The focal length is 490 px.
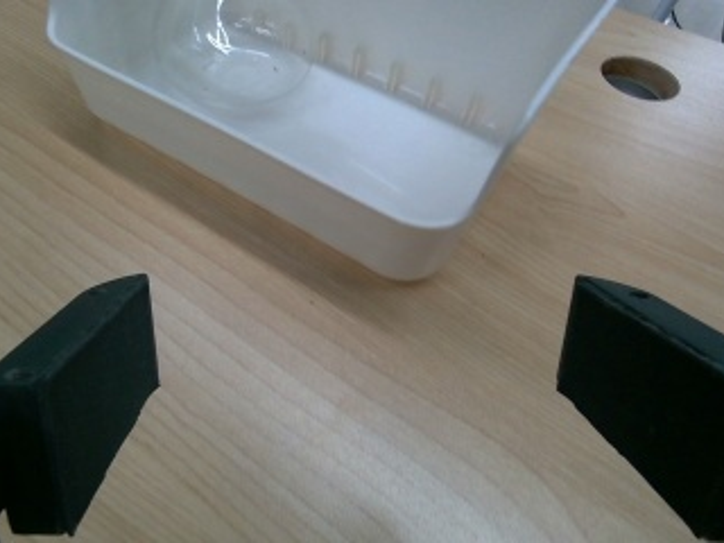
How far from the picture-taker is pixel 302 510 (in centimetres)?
16.4

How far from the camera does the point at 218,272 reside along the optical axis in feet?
0.703

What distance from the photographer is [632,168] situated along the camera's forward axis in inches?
11.36

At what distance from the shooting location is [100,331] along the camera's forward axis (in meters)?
0.071

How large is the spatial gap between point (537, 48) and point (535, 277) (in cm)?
11.2

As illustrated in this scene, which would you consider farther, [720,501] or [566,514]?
[566,514]

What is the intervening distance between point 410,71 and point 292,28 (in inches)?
3.23

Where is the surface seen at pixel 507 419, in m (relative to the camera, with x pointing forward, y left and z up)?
(0.194, -0.055, -0.057)

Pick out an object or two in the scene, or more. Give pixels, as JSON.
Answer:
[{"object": "glass vessel", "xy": [231, 53]}]

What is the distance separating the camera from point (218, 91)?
0.280m

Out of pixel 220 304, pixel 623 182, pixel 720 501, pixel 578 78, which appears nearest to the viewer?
pixel 720 501

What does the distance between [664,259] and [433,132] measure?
13.1 centimetres

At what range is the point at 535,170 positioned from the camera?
10.97 inches

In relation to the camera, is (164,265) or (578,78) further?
(578,78)

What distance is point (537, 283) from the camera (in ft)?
0.765

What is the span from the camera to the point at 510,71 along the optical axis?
26.1 cm

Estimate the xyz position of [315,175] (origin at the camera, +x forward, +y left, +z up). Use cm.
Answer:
(18.3, 1.8, 3.6)

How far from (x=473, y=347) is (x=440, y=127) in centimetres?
13.6
